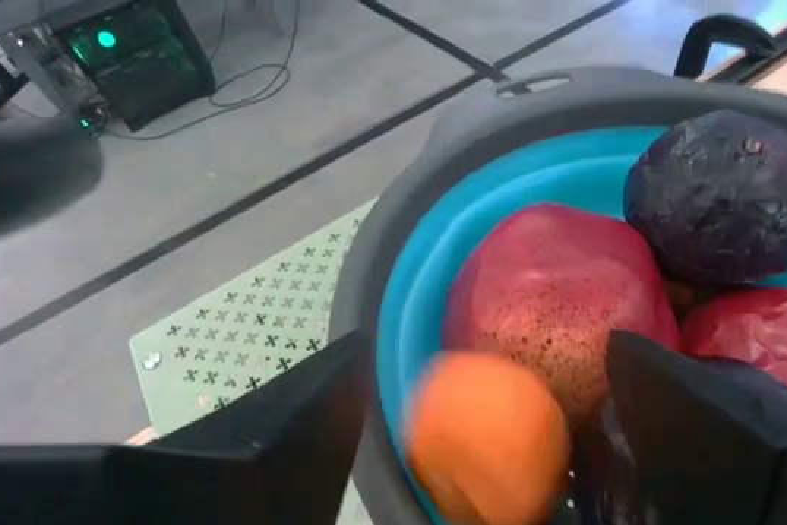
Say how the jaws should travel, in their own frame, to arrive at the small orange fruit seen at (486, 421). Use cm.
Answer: left by 0.3 cm, down by 1.9 cm, back by 0.2 cm
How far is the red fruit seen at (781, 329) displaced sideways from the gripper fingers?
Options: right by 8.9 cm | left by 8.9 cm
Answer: right by 8.9 cm
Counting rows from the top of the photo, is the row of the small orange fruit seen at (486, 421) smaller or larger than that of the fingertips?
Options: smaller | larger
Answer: larger
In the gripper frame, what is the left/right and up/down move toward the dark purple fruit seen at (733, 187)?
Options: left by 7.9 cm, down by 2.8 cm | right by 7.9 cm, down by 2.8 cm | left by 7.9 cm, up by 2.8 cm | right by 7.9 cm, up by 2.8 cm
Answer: right by 7.9 cm, up by 2.8 cm
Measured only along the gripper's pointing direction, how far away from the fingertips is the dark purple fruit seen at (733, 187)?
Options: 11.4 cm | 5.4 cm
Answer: 5.4 cm
